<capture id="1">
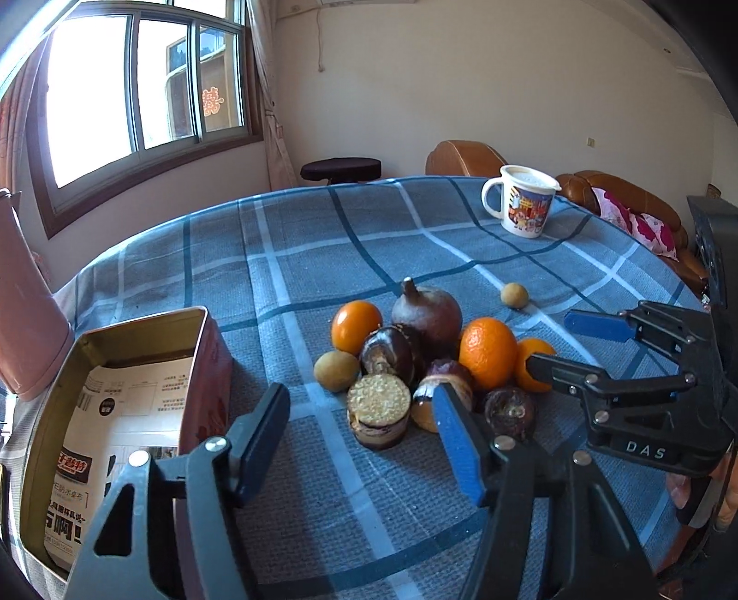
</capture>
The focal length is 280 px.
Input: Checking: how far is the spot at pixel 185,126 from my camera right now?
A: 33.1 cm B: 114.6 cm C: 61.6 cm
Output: B
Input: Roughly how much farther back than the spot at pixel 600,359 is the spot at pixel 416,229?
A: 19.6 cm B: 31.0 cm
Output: A
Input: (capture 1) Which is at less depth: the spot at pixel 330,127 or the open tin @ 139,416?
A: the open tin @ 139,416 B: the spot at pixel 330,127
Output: A
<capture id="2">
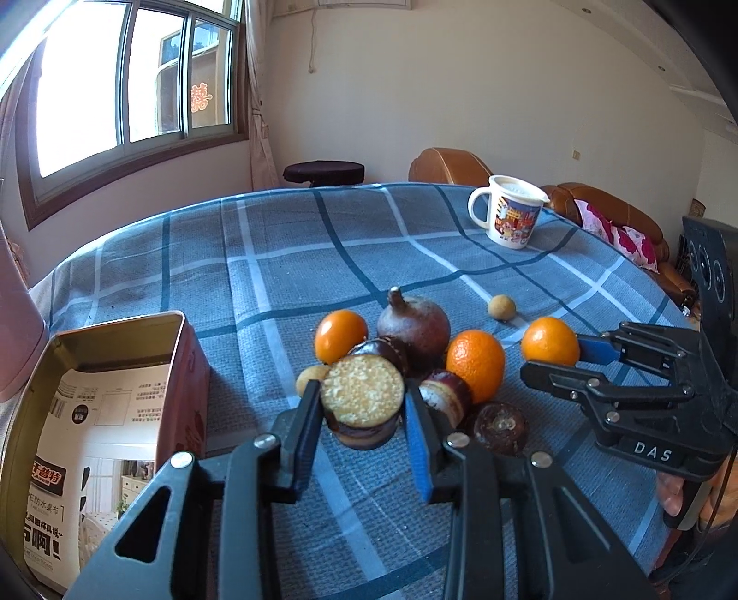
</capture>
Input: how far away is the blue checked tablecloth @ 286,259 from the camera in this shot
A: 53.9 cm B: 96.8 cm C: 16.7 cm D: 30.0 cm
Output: D
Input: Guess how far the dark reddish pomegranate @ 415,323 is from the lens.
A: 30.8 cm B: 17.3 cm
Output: B
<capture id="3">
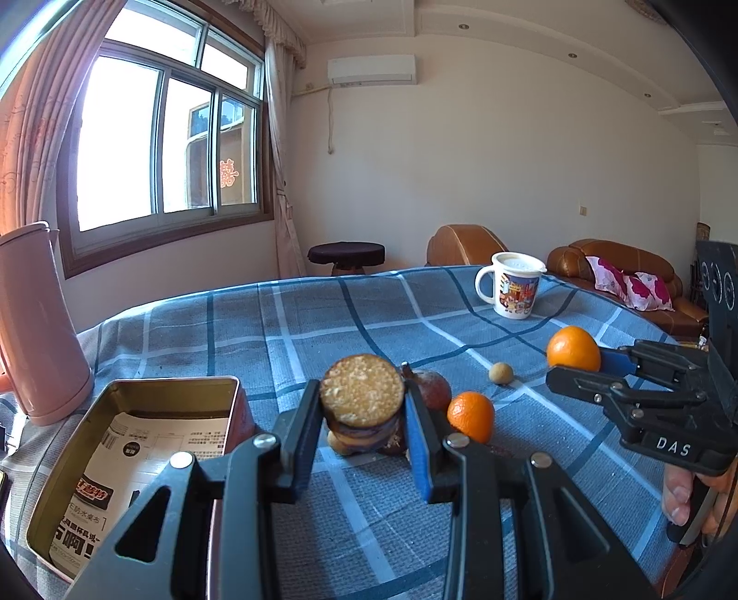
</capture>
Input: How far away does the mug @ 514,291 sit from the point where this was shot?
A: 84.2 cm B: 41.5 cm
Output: B
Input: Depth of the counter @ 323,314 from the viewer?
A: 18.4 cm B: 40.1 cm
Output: B
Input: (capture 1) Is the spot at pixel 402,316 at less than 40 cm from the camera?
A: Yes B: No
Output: A
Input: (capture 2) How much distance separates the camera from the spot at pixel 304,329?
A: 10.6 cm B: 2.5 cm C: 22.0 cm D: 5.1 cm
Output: C
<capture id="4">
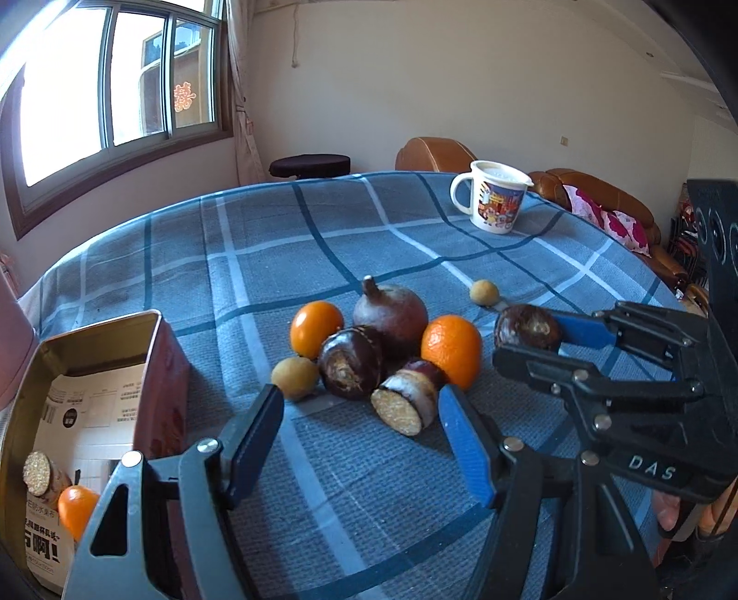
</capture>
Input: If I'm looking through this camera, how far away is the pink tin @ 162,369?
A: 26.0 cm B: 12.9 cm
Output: B
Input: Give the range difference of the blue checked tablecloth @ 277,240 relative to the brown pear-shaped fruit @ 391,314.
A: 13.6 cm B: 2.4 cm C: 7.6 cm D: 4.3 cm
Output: A
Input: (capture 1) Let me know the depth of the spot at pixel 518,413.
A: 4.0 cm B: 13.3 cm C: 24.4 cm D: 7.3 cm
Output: B
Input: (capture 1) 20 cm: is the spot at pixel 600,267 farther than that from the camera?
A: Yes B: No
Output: A
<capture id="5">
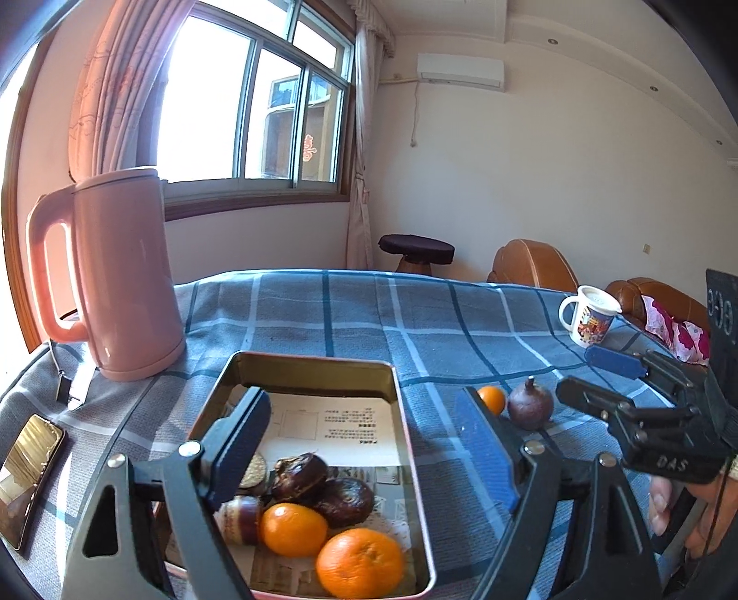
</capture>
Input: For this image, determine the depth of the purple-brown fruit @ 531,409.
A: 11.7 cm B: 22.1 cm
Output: B
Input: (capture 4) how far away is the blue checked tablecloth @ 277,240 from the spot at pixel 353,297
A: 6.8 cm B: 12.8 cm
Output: B
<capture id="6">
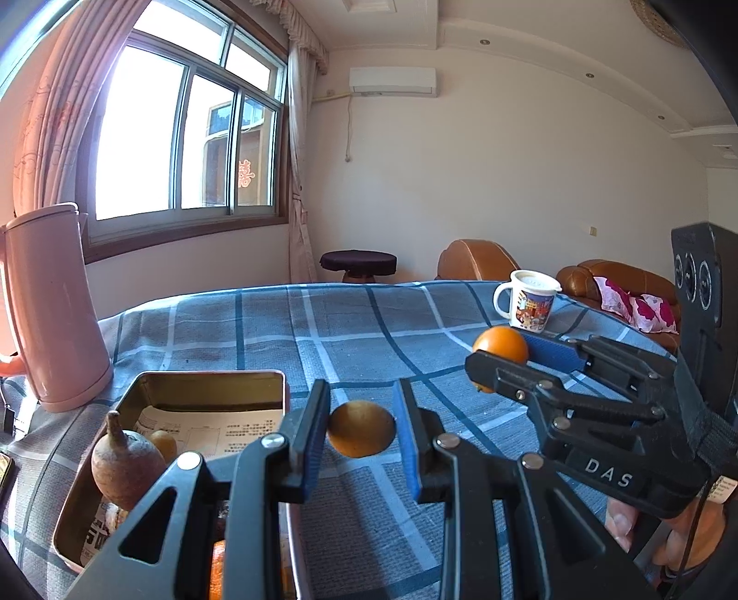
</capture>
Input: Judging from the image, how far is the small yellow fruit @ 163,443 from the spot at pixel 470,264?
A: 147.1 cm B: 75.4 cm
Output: A
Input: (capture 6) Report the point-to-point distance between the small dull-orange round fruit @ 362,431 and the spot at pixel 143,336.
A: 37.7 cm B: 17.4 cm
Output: A
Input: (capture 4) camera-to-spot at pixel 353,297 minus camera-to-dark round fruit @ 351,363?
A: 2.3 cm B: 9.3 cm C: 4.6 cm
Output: B
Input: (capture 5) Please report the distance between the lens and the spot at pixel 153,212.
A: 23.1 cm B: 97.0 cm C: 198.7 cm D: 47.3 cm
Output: A
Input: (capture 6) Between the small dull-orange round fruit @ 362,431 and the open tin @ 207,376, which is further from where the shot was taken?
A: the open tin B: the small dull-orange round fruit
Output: A
